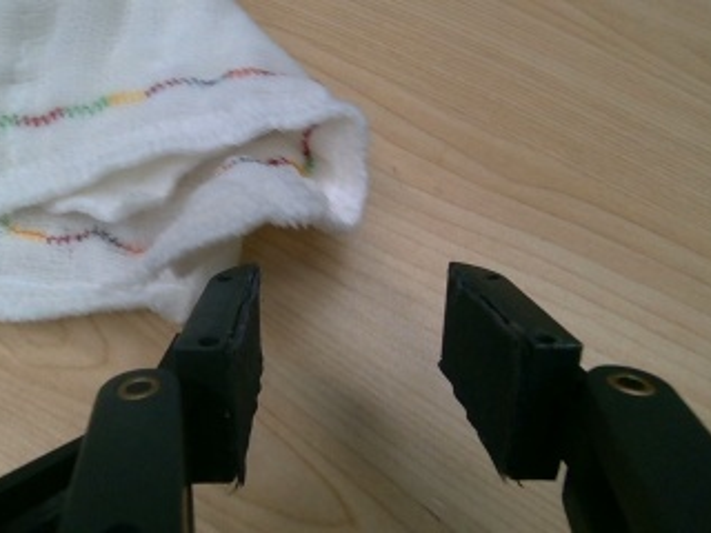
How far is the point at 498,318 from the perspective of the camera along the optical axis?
0.259 feet

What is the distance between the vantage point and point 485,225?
0.540ft

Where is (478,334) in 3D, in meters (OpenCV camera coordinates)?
(0.021, 0.012, 0.085)

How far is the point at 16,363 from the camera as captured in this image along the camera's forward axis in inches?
4.76

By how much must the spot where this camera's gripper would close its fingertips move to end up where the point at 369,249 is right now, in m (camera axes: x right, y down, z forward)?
(0.006, -0.014, 0.041)

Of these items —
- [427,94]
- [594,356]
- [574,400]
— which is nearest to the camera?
[574,400]

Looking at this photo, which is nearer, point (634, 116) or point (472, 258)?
point (472, 258)

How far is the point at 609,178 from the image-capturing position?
0.182m

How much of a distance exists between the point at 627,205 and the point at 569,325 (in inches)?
2.19

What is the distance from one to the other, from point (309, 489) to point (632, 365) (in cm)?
10.1

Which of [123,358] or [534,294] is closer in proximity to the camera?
[123,358]

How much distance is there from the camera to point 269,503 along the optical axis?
0.383 feet

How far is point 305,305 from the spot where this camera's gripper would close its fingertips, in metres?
0.032

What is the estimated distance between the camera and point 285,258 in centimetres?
14.8

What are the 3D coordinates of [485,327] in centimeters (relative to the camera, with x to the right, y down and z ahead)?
(2.1, 1.0, 8.3)

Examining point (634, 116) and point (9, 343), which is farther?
point (634, 116)

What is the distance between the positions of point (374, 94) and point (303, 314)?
93 millimetres

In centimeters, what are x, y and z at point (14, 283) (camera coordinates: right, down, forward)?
(-9.4, 0.5, 12.5)

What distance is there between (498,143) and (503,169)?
0.039 ft

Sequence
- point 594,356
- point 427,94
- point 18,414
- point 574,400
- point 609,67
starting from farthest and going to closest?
point 609,67, point 427,94, point 594,356, point 18,414, point 574,400

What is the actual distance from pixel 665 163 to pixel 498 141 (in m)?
0.063

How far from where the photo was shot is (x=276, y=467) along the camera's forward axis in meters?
0.121

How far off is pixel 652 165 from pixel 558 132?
3.6 cm

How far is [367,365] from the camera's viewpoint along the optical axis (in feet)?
0.448

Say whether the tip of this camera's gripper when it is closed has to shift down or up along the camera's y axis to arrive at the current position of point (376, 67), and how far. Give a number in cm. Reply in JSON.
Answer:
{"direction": "up", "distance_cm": 8.7}

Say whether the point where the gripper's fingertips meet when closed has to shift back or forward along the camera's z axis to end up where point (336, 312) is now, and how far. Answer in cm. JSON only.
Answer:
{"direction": "forward", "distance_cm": 3.0}

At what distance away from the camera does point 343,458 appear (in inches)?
4.90
